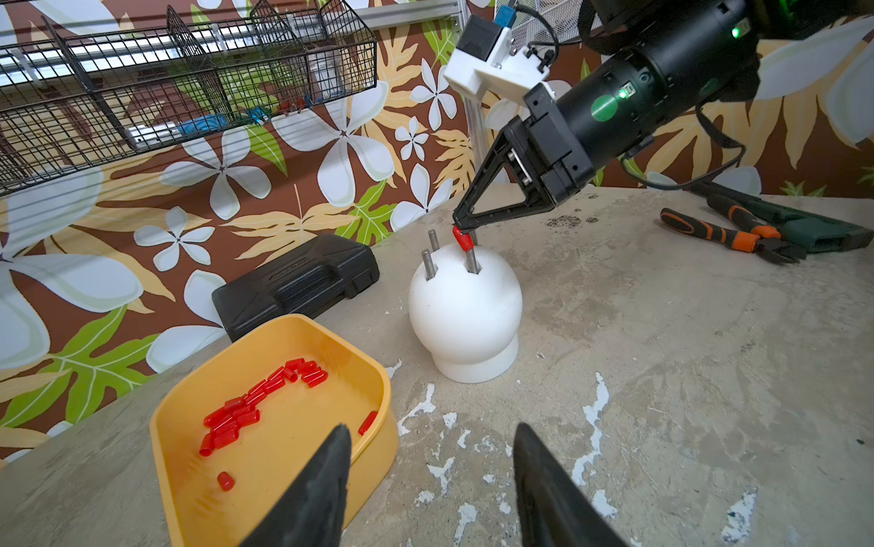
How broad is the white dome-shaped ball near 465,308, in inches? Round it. About 4 in.
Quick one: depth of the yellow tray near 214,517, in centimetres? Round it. About 24 cm.
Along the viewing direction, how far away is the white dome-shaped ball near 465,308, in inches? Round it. About 11 in.
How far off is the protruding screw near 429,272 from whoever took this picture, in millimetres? About 281 mm.
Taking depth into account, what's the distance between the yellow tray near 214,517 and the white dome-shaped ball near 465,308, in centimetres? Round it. About 26 cm.
